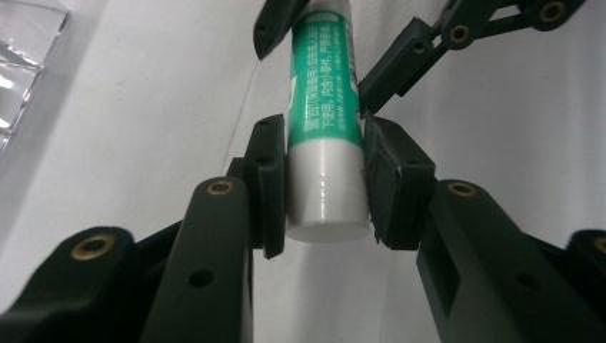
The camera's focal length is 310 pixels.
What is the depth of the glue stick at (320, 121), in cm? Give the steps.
True size ≈ 2.0 cm
Opposite edges: (289, 121), (356, 121)
Size in the image = 356 - 289 = 67 px
Distance from the camera = focal length × true size / size in the image = 310 × 2.0 / 67 = 9.3 cm
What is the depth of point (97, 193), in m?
0.160
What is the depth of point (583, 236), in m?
0.065
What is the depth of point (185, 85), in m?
0.173
